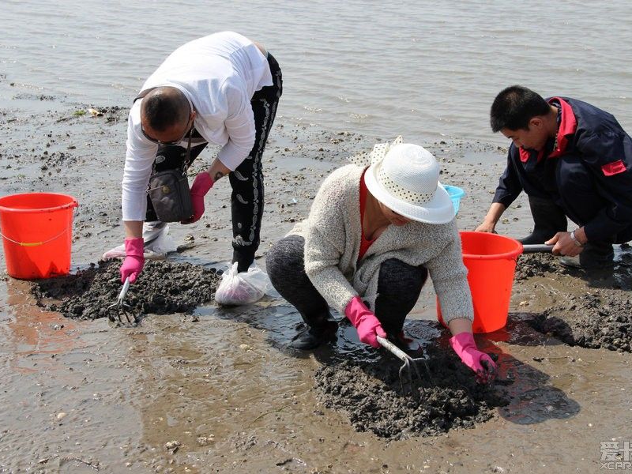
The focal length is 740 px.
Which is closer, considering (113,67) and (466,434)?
(466,434)

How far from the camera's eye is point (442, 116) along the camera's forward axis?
26.0 ft

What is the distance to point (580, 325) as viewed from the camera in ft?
11.8

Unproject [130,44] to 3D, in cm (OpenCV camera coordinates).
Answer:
(-302, -313, 1206)

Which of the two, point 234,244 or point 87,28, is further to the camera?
point 87,28

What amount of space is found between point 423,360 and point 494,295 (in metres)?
0.77

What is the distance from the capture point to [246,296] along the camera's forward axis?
396 centimetres

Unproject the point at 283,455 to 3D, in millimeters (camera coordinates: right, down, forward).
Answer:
(-120, 802, 2712)

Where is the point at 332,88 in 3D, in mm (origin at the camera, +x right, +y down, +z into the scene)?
(210, -1834, 9139)

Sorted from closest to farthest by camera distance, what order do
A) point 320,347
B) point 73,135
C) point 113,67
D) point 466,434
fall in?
point 466,434 < point 320,347 < point 73,135 < point 113,67

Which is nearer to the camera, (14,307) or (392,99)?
(14,307)

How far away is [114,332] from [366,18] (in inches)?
422

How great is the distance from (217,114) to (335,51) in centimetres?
776

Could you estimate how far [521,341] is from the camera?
3556 millimetres

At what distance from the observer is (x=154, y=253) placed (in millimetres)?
4597

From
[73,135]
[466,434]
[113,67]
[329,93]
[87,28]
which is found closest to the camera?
[466,434]

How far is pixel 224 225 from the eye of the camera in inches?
204

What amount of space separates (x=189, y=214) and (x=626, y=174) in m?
2.27

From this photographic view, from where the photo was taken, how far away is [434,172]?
274cm

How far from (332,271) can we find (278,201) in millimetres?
2572

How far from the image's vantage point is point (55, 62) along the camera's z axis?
1108 cm

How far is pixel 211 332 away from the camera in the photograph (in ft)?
12.1

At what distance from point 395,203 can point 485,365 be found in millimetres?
788
